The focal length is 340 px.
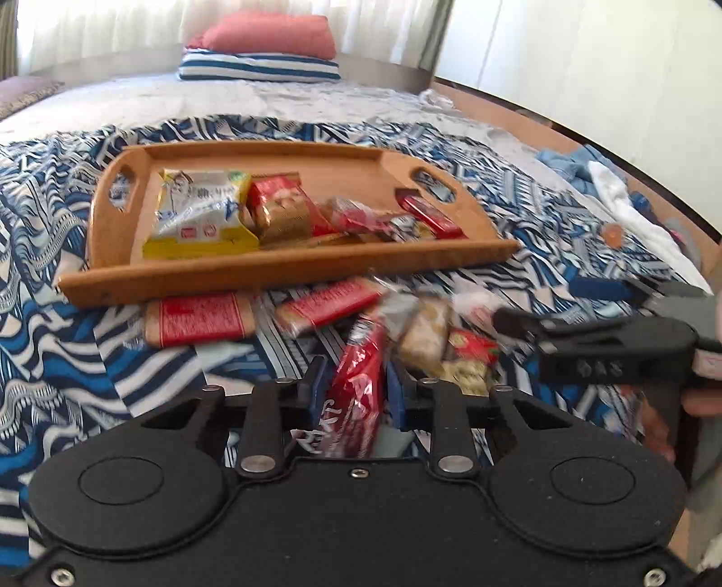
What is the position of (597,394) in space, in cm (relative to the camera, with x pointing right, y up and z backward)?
(16.9, -7.8, -18.6)

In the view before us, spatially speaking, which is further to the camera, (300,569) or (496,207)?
(496,207)

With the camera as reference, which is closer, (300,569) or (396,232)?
(300,569)

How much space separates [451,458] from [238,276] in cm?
16.3

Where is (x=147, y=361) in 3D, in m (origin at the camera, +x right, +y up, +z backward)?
(-0.108, -0.039, -0.144)

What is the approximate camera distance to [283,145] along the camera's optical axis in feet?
1.266

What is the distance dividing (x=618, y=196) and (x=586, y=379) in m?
0.819

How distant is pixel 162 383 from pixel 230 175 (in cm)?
15.4

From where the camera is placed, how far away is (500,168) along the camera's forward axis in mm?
638

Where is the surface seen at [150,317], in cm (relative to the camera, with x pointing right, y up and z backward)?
(-11.6, -1.8, -16.1)

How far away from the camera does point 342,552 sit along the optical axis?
0.039 m

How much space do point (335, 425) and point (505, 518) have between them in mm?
85

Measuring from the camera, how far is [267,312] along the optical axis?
0.631 feet

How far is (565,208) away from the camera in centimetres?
52.5

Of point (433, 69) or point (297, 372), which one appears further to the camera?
point (433, 69)

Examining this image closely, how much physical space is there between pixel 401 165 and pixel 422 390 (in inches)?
14.76

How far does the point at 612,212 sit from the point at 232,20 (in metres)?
1.428

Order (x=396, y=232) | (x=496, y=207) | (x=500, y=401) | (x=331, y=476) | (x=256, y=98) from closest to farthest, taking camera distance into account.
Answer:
(x=331, y=476) < (x=500, y=401) < (x=396, y=232) < (x=496, y=207) < (x=256, y=98)

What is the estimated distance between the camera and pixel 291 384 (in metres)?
0.100

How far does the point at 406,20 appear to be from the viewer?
1358mm

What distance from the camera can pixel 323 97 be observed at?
901 mm

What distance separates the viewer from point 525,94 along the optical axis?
1.030 metres

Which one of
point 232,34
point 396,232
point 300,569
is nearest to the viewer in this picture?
point 300,569
